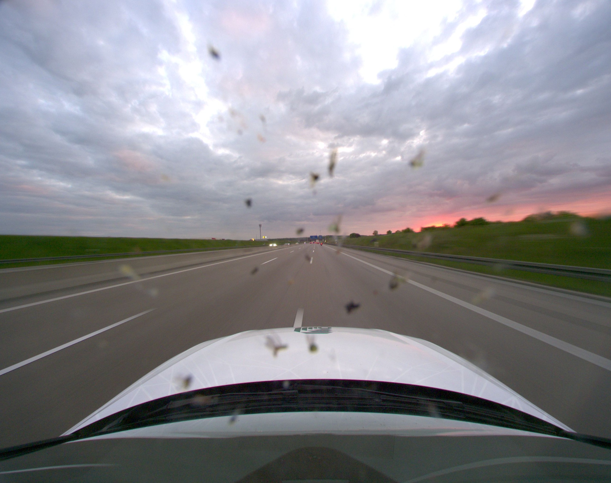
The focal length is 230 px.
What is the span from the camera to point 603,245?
8.19 m

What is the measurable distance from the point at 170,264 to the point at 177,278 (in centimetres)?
467

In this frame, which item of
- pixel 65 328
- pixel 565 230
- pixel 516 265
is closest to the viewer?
pixel 65 328

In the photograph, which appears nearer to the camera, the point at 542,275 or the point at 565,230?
the point at 542,275

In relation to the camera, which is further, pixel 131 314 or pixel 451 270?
pixel 451 270

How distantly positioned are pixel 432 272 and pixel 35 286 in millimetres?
14456

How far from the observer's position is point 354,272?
1096 centimetres

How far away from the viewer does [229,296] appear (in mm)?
6436

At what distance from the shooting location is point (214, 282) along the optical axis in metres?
8.80

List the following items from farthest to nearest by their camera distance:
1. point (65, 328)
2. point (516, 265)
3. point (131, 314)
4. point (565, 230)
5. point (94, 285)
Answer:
point (565, 230) → point (94, 285) → point (516, 265) → point (131, 314) → point (65, 328)

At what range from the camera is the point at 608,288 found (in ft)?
20.1

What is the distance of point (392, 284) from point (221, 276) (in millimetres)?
7322

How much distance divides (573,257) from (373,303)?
9195mm

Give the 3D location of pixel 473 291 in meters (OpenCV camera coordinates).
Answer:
(4.66, 1.44, 6.50)

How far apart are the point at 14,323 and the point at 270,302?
4960 mm

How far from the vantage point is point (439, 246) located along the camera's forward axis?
18.2m

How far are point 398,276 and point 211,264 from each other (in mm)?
12900

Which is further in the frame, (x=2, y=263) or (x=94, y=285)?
(x=2, y=263)

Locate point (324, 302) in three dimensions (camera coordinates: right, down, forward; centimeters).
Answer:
(35, 149, 549)

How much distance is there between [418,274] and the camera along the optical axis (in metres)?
9.86

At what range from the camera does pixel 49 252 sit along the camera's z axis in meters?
26.8

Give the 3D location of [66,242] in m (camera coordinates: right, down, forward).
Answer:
(-32.26, 0.29, 30.30)

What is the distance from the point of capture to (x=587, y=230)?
9.35 meters
